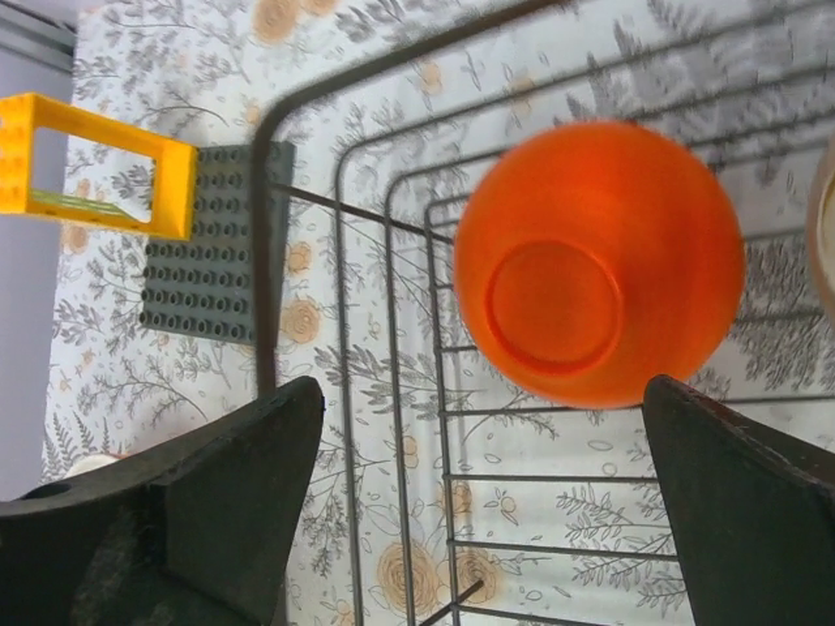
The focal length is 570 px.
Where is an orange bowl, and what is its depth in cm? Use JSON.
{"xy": [600, 248], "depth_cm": 17.1}
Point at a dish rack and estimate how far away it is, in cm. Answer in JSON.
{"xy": [766, 140], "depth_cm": 23.1}
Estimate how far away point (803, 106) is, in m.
0.23
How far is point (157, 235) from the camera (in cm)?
37.6
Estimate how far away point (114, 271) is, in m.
0.43
